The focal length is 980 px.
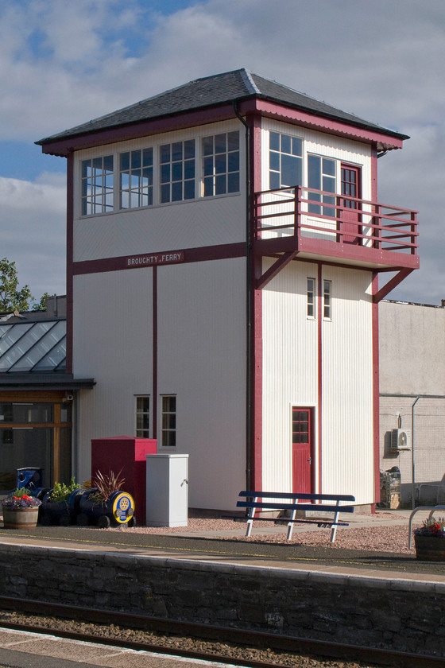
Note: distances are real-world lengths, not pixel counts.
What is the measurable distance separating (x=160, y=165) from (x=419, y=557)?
41.4 feet

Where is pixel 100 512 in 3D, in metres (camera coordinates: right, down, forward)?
(-2.31, 3.37, 18.59)

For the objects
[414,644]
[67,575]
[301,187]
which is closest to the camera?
[414,644]

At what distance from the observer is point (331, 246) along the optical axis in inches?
848

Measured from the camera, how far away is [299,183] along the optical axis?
22281 mm

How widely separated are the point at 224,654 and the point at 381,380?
17.6m

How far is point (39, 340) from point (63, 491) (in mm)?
8334

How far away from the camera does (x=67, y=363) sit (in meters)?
24.8

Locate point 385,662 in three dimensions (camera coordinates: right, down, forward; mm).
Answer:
(1627, 3282, 9844)

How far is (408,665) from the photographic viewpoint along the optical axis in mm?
9641

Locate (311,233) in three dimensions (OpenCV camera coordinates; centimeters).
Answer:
(199, -224, 2191)

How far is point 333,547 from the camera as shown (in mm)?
15016

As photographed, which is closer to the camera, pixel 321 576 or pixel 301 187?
pixel 321 576

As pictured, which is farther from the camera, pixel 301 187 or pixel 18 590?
pixel 301 187

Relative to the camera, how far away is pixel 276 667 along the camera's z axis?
9.60 metres

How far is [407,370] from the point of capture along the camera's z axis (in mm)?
28500

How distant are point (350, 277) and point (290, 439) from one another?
435cm

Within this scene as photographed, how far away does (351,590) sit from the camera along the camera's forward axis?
10711 mm

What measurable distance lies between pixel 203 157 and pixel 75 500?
830 cm

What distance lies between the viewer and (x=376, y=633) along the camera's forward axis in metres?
10.5

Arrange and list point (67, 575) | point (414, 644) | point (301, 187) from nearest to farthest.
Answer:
point (414, 644), point (67, 575), point (301, 187)

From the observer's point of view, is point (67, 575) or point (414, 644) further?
point (67, 575)

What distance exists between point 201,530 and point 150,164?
9287 mm
